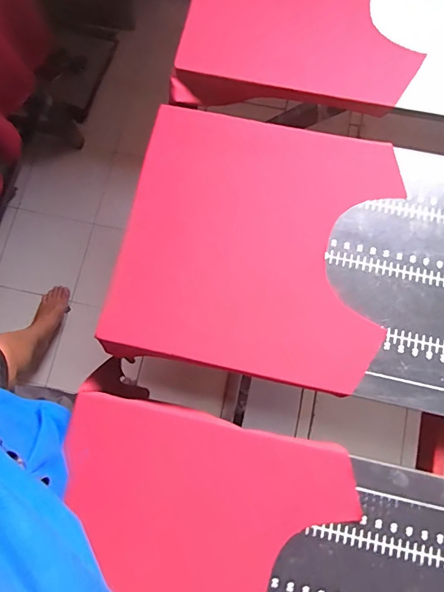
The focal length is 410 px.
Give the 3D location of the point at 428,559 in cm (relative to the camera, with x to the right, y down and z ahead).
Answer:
(27.2, 34.7, 55.4)

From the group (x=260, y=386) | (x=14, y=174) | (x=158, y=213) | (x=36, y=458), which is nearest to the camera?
(x=36, y=458)

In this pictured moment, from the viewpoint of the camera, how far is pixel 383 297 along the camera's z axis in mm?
627

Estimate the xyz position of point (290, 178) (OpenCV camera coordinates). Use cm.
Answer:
(11.1, -18.9, 66.8)

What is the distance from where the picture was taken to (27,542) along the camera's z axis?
319 mm

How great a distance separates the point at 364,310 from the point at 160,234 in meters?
0.34

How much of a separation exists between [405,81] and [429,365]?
48.0 centimetres

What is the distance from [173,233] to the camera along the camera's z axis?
67.2 cm

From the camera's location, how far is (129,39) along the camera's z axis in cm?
186.4

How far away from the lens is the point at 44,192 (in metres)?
1.70

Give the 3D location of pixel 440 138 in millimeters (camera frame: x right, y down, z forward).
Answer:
(381, -275, 723)

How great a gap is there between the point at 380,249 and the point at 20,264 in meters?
1.45

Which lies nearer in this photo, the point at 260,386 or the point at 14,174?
the point at 260,386

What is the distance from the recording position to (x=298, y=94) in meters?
0.73

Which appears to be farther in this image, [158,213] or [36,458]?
[158,213]

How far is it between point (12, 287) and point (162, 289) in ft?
3.92

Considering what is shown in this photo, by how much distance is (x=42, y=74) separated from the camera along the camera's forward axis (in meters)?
1.68

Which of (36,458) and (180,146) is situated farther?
(180,146)

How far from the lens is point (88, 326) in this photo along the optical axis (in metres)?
1.58

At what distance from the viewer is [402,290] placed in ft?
2.06

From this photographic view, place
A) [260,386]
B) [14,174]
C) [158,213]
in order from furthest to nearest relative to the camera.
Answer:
[14,174] > [260,386] > [158,213]

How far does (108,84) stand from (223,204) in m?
1.50

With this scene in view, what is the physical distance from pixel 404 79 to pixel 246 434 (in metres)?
0.64
